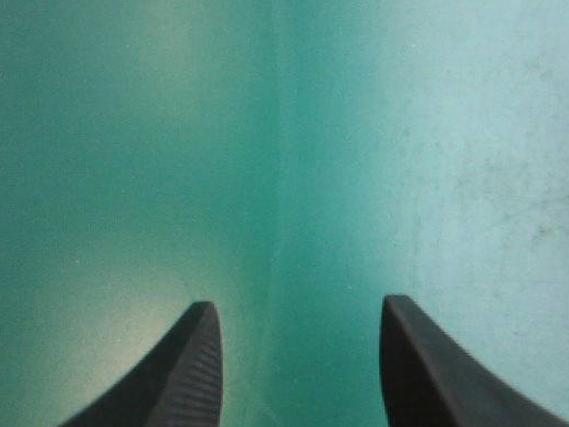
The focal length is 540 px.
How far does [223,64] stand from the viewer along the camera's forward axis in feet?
0.972

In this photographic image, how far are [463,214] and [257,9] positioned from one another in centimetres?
15.5

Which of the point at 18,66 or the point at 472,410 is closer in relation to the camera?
the point at 472,410

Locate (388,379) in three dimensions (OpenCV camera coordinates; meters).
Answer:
(0.021, 0.033, 0.111)

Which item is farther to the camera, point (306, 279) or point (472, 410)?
point (306, 279)

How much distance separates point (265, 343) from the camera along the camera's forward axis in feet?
0.879

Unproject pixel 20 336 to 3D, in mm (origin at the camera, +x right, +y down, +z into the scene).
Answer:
(-135, 63, 288)

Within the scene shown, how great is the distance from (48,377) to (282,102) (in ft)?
0.603

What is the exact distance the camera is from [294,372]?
264mm

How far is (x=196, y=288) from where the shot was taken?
0.278 metres

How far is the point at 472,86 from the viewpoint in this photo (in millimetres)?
273

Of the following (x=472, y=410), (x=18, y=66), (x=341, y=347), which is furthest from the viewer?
(x=18, y=66)

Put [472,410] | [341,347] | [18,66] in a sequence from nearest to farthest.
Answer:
[472,410]
[341,347]
[18,66]

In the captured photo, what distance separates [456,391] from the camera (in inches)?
3.15

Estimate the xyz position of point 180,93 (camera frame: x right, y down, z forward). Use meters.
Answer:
(-0.057, -0.066, 0.297)

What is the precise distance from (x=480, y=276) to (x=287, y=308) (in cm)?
9.3

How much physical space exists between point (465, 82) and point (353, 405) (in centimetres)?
16.7

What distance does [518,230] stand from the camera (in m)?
0.258

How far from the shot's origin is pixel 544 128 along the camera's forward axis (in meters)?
0.264

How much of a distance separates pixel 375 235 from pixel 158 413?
0.661 ft

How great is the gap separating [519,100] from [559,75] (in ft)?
0.074

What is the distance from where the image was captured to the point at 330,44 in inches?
11.35

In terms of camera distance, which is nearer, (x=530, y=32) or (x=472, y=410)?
(x=472, y=410)
